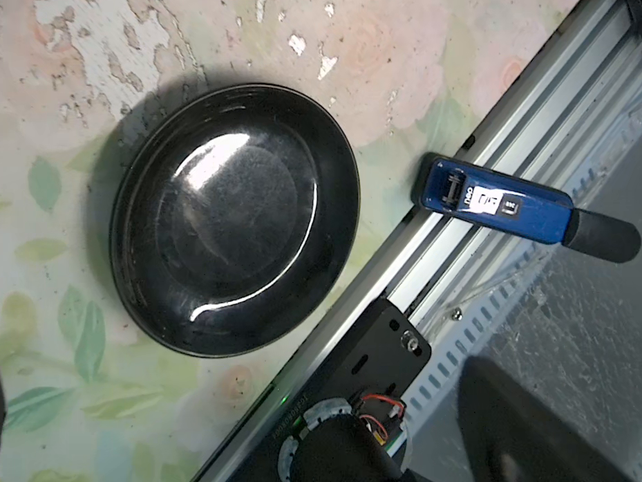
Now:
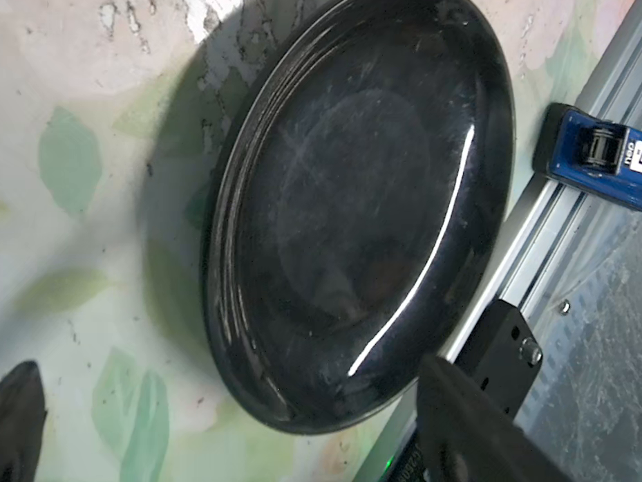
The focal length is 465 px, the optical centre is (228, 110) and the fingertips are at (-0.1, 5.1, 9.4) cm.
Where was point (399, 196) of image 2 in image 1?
[270, 214]
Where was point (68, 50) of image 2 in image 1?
[43, 128]
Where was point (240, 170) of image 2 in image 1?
[130, 195]
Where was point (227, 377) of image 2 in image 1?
[130, 313]
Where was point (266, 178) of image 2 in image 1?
[154, 198]
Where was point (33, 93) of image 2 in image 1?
[25, 149]
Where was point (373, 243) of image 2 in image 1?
[250, 242]
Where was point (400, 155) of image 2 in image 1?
[269, 188]
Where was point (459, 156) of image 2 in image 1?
[314, 192]
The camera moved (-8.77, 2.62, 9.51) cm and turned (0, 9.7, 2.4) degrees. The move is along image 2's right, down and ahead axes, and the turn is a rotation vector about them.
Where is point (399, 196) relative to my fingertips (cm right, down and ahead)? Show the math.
Same point in image 1: (270, 214)
Lens distortion: small
Without the rotation = (270, 214) rotated by (0, -9.7, -2.4) degrees = (195, 214)
Parallax in x = 195 - 399 = -204 px
Pixels from centre = 195 - 228 = -33 px
Depth = (focal length · move right - pixels from centre · move ahead) / parallax = (465 · (-8.77) - (-33) · 9.51) / (-204) = (-4078.05 - (-313.83)) / (-204) = -3764.22 / (-204) = 18.5 cm
Right of the camera ≈ 6.8 cm
Down from the camera ≈ 3.2 cm
Offset = (right, down, depth) - fingertips = (6.8, 3.2, 18.5) - (-0.1, 5.1, 9.4) = (6.9, -1.9, 9.1) cm
Would the fingertips close on that exact spot? no
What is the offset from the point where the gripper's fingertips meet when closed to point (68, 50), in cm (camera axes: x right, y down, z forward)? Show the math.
Same point in image 1: (43, 128)
Lens distortion: small
Without the rotation = (43, 128) rotated by (0, -9.7, -2.4) degrees = (-55, 140)
Parallax in x = -55 - 68 = -123 px
Pixels from centre = -55 - 228 = -283 px
Depth = (focal length · move right - pixels from centre · move ahead) / parallax = (465 · (-8.77) - (-283) · 9.51) / (-123) = (-4078.05 - (-2691.33)) / (-123) = -1386.72 / (-123) = 11.3 cm
Right of the camera = (x - centre x) · depth / focal length = (68 - 228) · 11.3 / 465 = -3.9 cm
Down from the camera = (y - centre y) · depth / focal length = (50 - 110) · 11.3 / 465 = -1.5 cm
Offset = (right, down, depth) - fingertips = (-3.9, -1.5, 11.3) - (-0.1, 5.1, 9.4) = (-3.8, -6.6, 1.9) cm
Would the fingertips close on that exact spot? no
